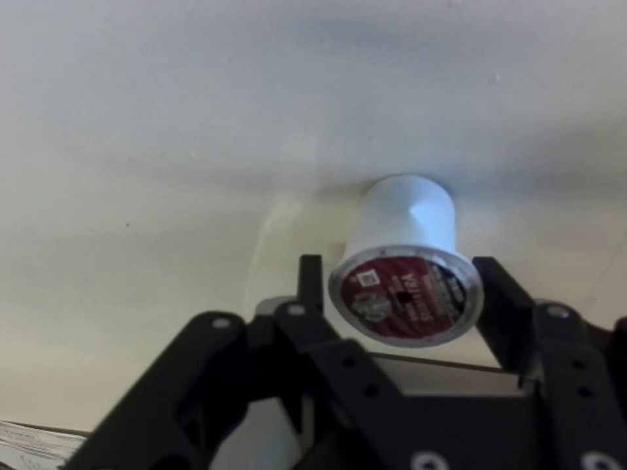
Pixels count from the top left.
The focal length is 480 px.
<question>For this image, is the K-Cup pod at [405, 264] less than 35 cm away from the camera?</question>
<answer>Yes.</answer>
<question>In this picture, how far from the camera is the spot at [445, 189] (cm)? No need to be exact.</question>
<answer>18</answer>
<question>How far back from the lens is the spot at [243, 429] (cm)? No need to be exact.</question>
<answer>21</answer>
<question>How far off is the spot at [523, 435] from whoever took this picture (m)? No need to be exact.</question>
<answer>0.09</answer>
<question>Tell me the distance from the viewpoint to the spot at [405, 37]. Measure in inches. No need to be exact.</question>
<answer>6</answer>
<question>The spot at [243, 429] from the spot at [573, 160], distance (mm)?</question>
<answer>171</answer>
